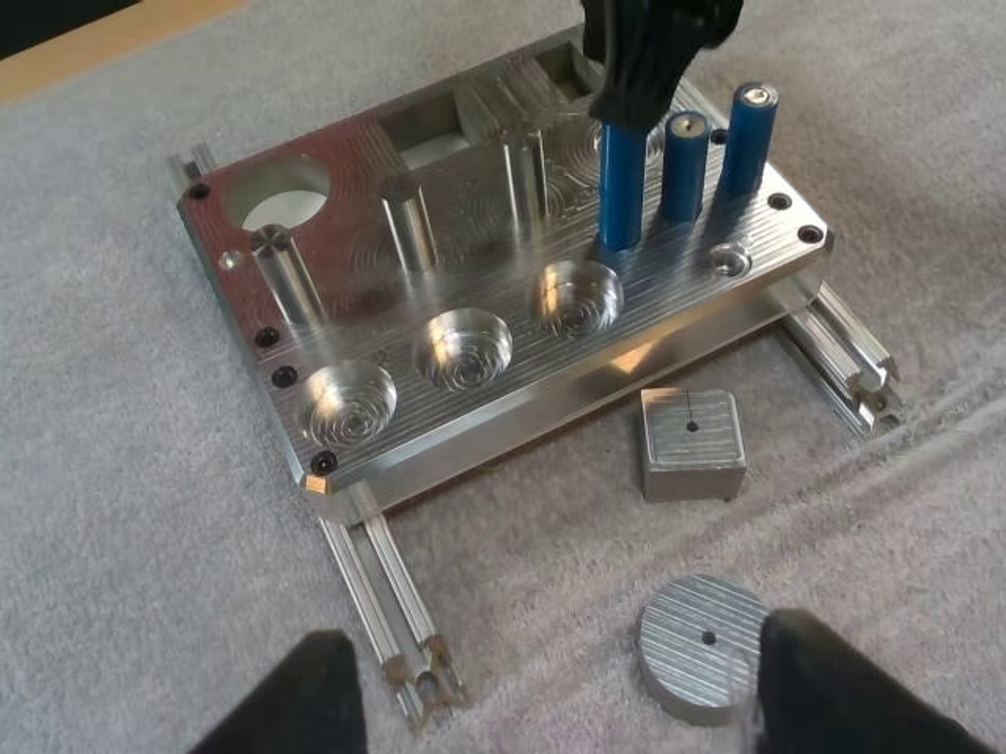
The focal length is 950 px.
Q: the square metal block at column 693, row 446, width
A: My estimate is 1.6 inches.
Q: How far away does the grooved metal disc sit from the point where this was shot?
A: About 13.9 inches from the camera.
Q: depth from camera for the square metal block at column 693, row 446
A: Maybe 15.4 inches.
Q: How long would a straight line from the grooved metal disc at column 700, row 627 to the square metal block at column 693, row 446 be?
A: It's about 3.0 inches.
